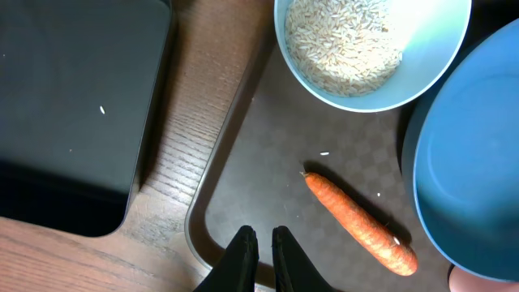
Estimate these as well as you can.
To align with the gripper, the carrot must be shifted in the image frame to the left.
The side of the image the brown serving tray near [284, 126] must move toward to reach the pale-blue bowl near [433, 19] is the right.
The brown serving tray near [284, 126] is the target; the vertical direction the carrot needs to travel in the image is up.
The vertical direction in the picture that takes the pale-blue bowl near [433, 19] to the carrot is down.
